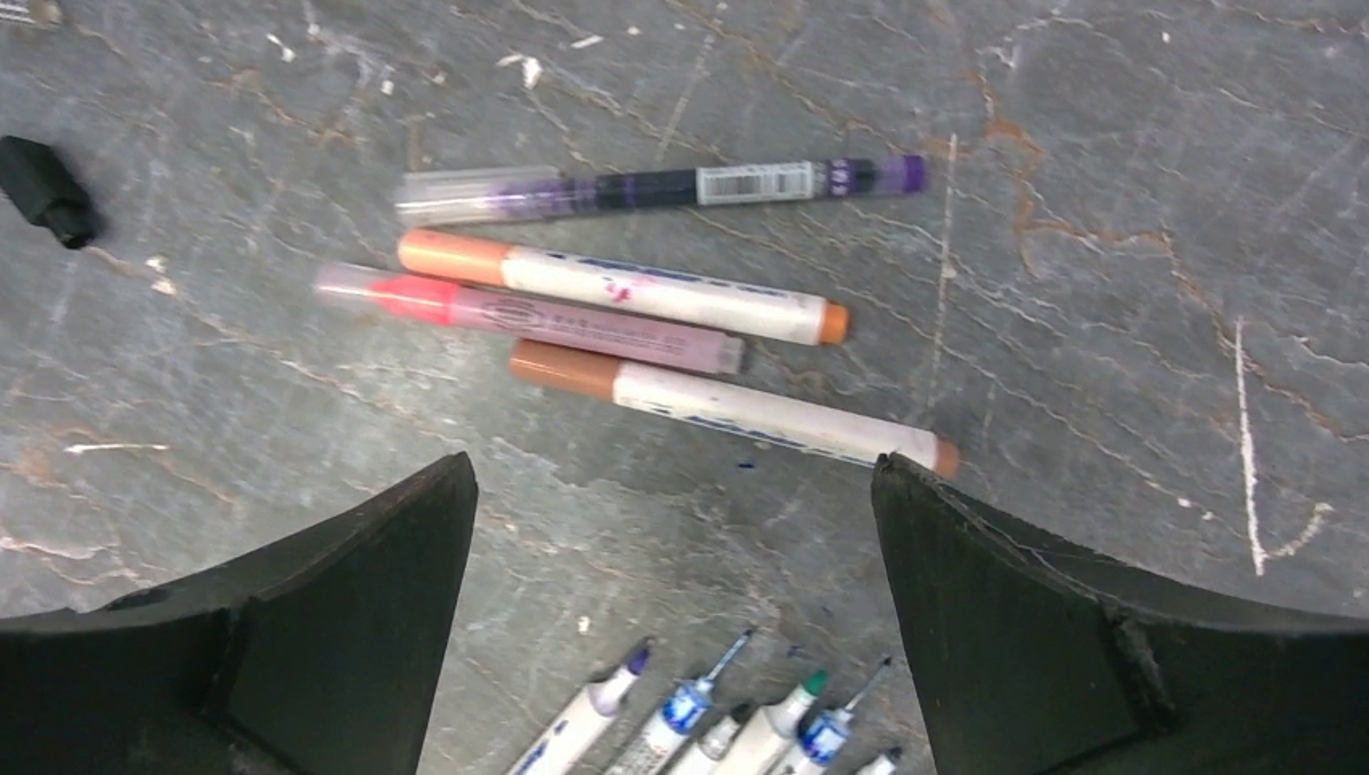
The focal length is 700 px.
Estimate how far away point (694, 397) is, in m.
0.188
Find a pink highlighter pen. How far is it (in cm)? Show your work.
Location: (643, 339)
Edge pixels: (315, 279), (740, 357)
Span in the image = sqrt((740 - 315)^2 + (357 - 279)^2) = 432 px
True span: about 12.1 cm
Depth = focal length * true span / span in the image = 700 * 12.1 / 432 = 19.6 cm
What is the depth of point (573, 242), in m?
0.195
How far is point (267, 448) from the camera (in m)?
0.210
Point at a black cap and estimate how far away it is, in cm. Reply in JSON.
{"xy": [41, 186], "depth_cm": 19.9}
